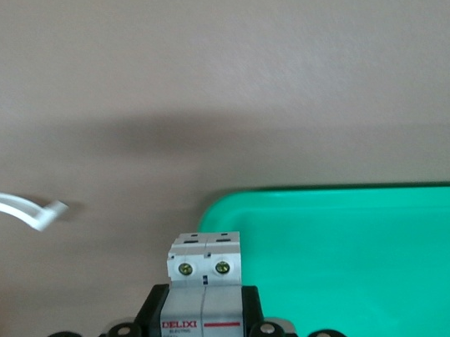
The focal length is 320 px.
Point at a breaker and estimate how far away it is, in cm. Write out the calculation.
Pixel: (202, 324)
Edges: (162, 309), (241, 307)
Size in the image = sqrt((241 - 162)^2 + (309 - 307)^2) = 79 px
Physical size: about 3.5 cm
Depth = focal length * physical size / size in the image = 320 * 3.5 / 79 = 14.2 cm
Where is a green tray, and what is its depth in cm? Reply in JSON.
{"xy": [384, 266], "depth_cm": 27.1}
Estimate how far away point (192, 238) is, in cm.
18.2
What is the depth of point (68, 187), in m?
0.260
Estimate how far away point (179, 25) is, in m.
0.229
